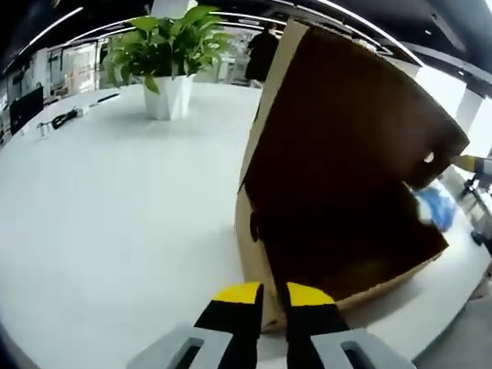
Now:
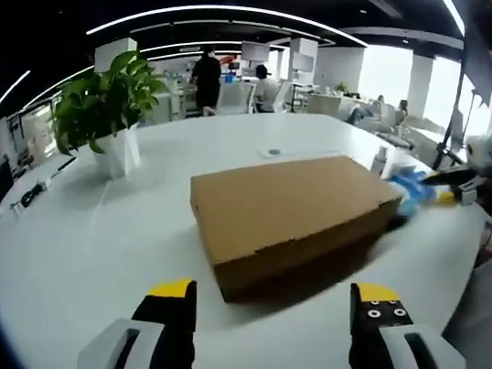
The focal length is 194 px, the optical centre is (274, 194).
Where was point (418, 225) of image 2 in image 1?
hidden
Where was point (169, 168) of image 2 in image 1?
[217, 123]
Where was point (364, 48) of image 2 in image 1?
[419, 67]
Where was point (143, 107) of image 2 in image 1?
[204, 61]
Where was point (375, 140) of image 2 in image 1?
hidden
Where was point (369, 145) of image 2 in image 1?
hidden
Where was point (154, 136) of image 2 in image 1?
[203, 93]
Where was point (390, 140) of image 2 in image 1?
hidden
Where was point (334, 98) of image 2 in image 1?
hidden
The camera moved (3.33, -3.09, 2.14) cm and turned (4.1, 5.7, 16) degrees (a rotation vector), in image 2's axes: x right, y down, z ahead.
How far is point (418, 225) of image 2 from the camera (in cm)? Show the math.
Same point in image 1: hidden, so can't triangulate
Depth ≈ 35.0 cm
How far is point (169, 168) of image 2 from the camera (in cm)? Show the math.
Same point in image 1: (217, 123)
Lens distortion: too large to triangulate
Depth ≈ 46.5 cm
